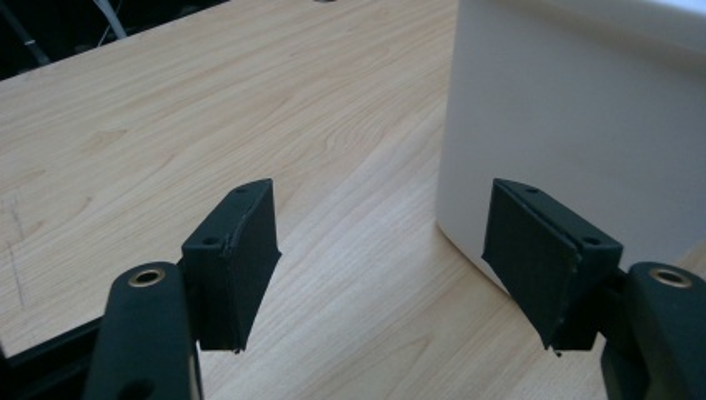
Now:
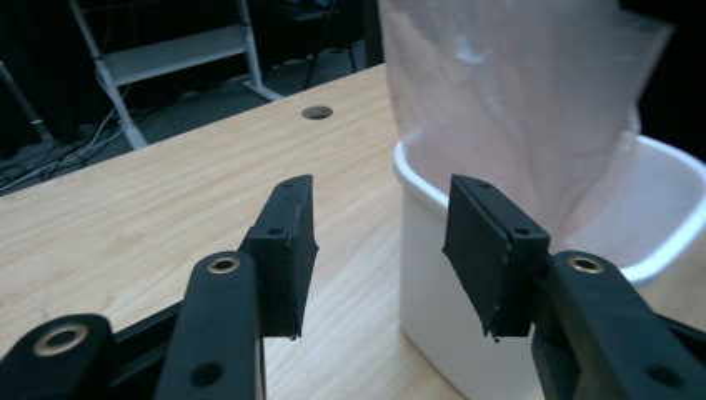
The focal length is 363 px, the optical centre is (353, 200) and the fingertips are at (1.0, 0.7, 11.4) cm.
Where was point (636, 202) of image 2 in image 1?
out of view
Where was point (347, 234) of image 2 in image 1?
[367, 124]
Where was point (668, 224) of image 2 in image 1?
out of view
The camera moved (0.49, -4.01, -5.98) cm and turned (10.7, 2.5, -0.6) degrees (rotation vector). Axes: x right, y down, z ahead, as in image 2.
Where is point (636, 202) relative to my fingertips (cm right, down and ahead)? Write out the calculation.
Same point in image 1: out of view, so can't triangulate
Estimated depth ≈ 19.6 cm
Right of the camera ≈ 15.5 cm
Down from the camera ≈ 0.1 cm
From the fingertips = (right, down, depth) − fingertips = (15.5, 0.1, 19.6) − (1.0, 0.7, 11.4) = (14.5, -0.6, 8.2) cm
Between the fingers? no
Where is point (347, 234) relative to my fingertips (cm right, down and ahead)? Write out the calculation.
Same point in image 1: (367, 124)
Lens distortion: small
Without the rotation = (367, 124) rotated by (-10.7, -2.5, 0.6) degrees = (351, 193)
Disparity in y = 193 − 234 = -41 px
Pixels from centre = 193 − 200 = -7 px
Depth = (focal length × move down − pixels from centre × move ahead) / disparity = (363 × (-4.01) − (-7) × (-5.98)) / (-41) = (-1455.63 − 41.86) / (-41) = -1497.49 / (-41) = 36.5 cm
Right of the camera = (x − centre x) × depth / focal length = (347 − 353) × 36.5 / 363 = -0.6 cm
Down from the camera = (y − centre y) × depth / focal length = (234 − 200) × 36.5 / 363 = 3.4 cm
From the fingertips = (right, down, depth) − fingertips = (-0.6, 3.4, 36.5) − (1.0, 0.7, 11.4) = (-1.6, 2.7, 25.1) cm
Between the fingers? no
